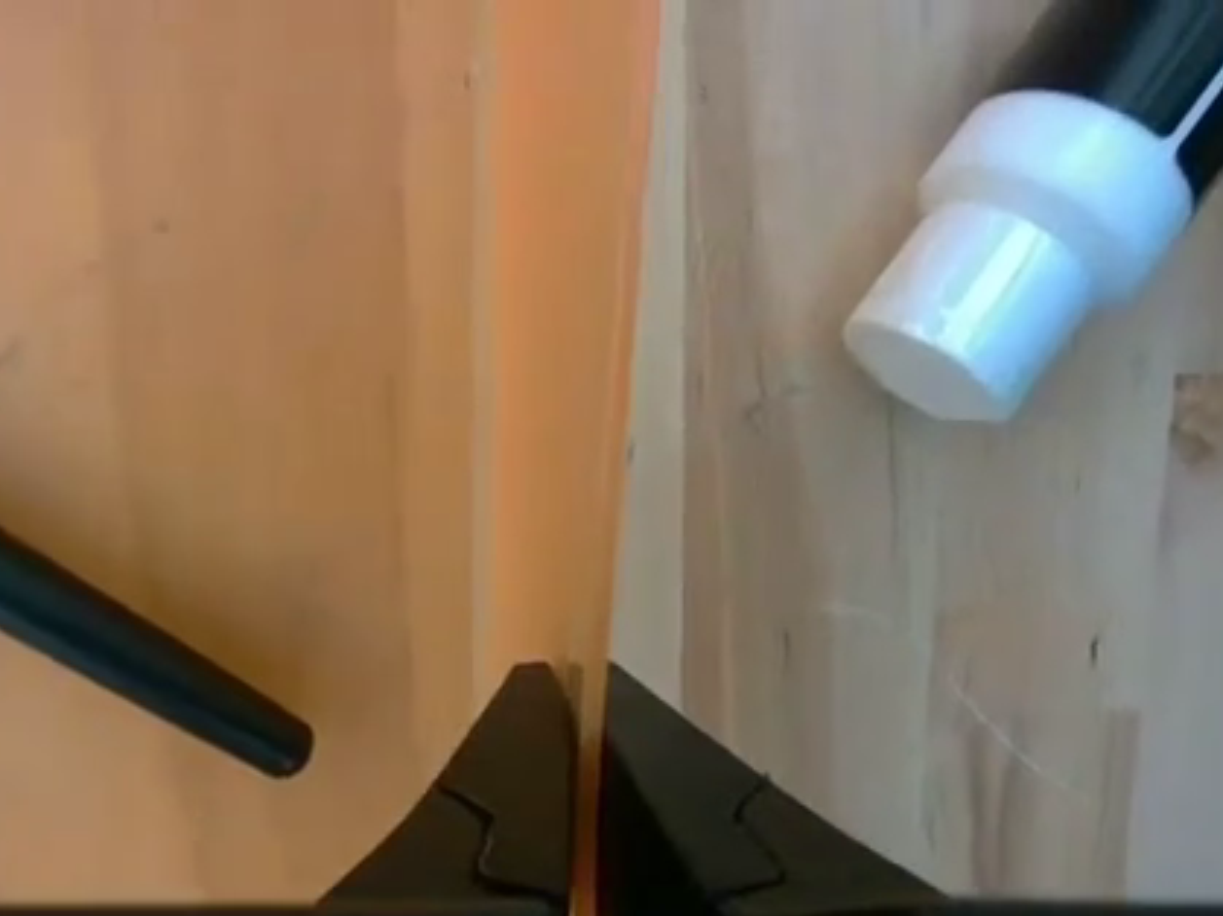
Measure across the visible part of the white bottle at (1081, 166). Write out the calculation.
True size ≈ 3.1 cm
Endpoints: (990, 96), (1175, 238)
Size in pixels = √((1175 - 990)² + (238 - 96)²) = 233 px
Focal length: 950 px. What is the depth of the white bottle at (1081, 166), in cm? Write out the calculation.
Depth = focal length · true size / size in pixels = 950 · 3.1 / 233 = 12.6 cm
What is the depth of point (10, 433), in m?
0.14
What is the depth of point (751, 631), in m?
0.16
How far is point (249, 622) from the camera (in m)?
0.15
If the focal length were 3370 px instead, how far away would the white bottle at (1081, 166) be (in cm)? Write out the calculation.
Depth = focal length · true size / size in pixels = 3370 · 3.1 / 233 = 44.8 cm
